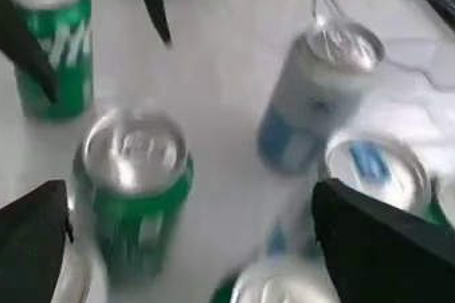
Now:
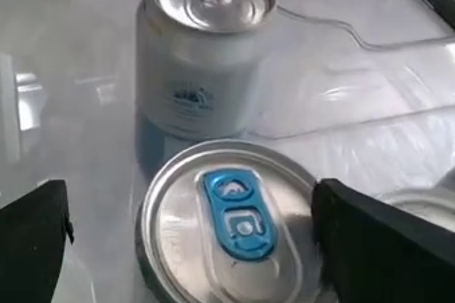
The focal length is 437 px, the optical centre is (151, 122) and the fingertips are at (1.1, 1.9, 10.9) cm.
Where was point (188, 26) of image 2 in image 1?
[326, 62]
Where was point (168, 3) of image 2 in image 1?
[314, 46]
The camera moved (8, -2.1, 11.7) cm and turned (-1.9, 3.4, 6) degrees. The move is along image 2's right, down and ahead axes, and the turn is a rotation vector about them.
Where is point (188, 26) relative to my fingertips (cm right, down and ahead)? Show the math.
Match in image 1: (326, 62)
Lens distortion: small
With the camera's turn undone = (326, 62) rotated by (1.9, -3.4, -6) degrees = (290, 32)
Shift in x = 290 - 188 = 102 px
Pixels from centre = 290 - 151 = 139 px
Depth = (focal length × move right - pixels from centre × move ahead) / shift = (437 × 8 - 139 × 11.7) / 102 = (3496 - 1626.3) / 102 = 1869.7 / 102 = 18.3 cm
Right of the camera = (x - centre x) × depth / focal length = (188 - 151) × 18.3 / 437 = 1.5 cm
Down from the camera = (y - centre y) × depth / focal length = (26 - 122) × 18.3 / 437 = -4.0 cm
From the fingertips = (right, down, depth) - fingertips = (1.5, -4.0, 18.3) - (1.1, 1.9, 10.9) = (0.4, -5.9, 7.4) cm
Between the fingers? no
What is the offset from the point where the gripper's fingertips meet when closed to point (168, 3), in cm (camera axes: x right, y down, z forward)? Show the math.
Match in image 1: (314, 46)
Lens distortion: small
With the camera's turn undone = (314, 46) rotated by (1.9, -3.4, -6) degrees = (277, 18)
Shift in x = 277 - 168 = 109 px
Pixels from centre = 277 - 151 = 126 px
Depth = (focal length × move right - pixels from centre × move ahead) / shift = (437 × 8 - 126 × 11.7) / 109 = (3496 - 1474.2) / 109 = 2021.8 / 109 = 18.5 cm
Right of the camera = (x - centre x) × depth / focal length = (168 - 151) × 18.5 / 437 = 0.7 cm
Down from the camera = (y - centre y) × depth / focal length = (3 - 122) × 18.5 / 437 = -5.0 cm
From the fingertips = (right, down, depth) - fingertips = (0.7, -5.0, 18.5) - (1.1, 1.9, 10.9) = (-0.4, -6.9, 7.6) cm
Between the fingers? no
